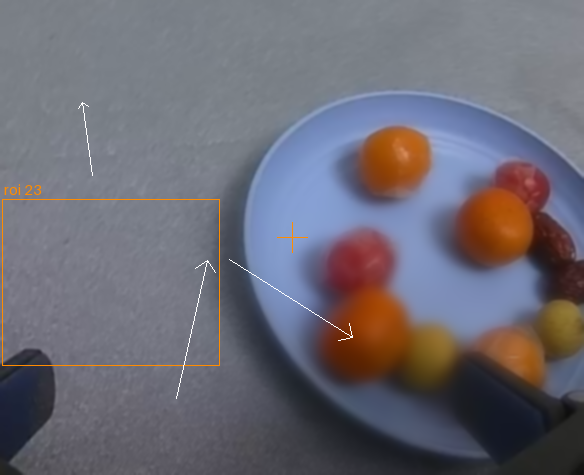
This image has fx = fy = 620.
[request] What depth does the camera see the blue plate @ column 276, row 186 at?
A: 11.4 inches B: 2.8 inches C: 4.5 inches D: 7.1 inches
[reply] A
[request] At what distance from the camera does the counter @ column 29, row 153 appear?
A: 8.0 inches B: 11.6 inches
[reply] B
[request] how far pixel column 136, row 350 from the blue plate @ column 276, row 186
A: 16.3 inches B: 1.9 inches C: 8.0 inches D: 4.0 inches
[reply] D
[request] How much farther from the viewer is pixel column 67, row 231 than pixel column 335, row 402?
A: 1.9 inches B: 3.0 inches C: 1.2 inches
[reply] A
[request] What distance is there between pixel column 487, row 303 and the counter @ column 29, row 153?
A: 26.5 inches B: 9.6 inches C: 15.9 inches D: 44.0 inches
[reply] B
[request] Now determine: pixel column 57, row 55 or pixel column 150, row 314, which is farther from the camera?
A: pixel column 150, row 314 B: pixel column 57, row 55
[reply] B
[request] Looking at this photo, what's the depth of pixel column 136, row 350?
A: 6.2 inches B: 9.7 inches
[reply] B
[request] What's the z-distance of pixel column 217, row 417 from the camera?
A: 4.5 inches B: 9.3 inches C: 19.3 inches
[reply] B
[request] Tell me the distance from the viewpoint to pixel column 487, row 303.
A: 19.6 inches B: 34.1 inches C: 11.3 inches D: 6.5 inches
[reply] C
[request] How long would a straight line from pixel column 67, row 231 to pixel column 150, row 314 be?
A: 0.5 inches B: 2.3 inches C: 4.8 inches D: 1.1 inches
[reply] B
